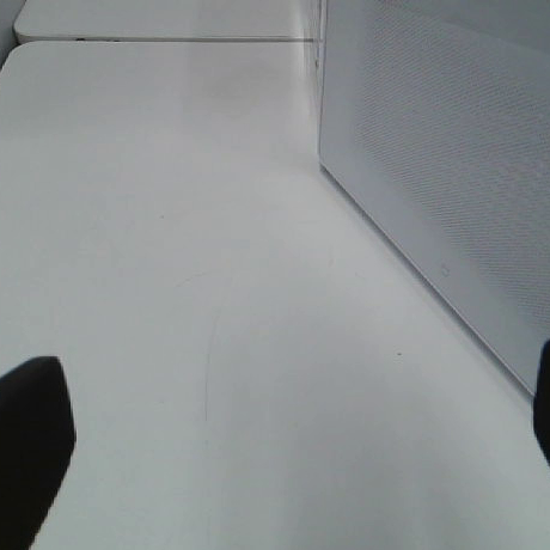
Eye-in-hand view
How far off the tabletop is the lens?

14.0in

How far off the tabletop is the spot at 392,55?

5.9in

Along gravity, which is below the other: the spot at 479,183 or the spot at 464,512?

the spot at 464,512

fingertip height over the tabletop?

9.6in

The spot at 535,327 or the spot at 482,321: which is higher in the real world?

the spot at 535,327

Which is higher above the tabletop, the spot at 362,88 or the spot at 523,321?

the spot at 362,88

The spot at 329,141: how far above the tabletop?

1.5in

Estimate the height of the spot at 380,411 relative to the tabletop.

0.0in

